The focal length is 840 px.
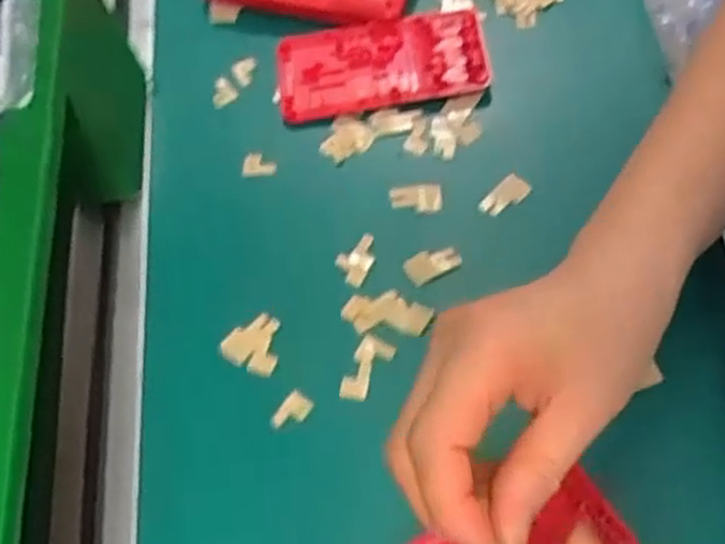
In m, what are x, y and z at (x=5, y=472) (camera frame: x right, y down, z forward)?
(-0.150, 0.085, 0.376)

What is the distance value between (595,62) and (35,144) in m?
0.590

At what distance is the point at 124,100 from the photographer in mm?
489

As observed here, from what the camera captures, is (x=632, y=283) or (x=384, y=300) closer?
(x=632, y=283)

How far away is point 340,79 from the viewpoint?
503 millimetres

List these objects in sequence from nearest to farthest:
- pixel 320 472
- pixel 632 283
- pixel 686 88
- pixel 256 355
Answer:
pixel 632 283
pixel 686 88
pixel 256 355
pixel 320 472

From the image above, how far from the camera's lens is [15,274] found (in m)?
0.384

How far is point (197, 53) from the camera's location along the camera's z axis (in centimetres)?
52.8

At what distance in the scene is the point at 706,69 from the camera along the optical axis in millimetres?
355

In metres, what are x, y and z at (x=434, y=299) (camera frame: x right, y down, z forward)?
(0.038, 0.014, 0.429)

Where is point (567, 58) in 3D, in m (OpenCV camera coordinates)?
(0.200, -0.207, 0.803)

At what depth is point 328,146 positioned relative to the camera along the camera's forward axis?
477mm

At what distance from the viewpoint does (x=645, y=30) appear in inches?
31.60

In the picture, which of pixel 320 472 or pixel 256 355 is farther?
pixel 320 472

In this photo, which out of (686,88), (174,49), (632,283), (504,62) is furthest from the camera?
(504,62)

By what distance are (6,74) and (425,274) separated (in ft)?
0.689

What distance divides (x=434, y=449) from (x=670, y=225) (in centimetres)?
13.5

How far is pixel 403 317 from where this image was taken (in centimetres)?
42.5

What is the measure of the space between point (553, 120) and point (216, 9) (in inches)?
16.01

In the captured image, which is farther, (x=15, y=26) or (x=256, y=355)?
(x=256, y=355)

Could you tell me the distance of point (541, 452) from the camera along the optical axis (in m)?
0.265

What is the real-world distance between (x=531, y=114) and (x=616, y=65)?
0.322ft

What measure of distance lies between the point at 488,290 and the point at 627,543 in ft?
0.473
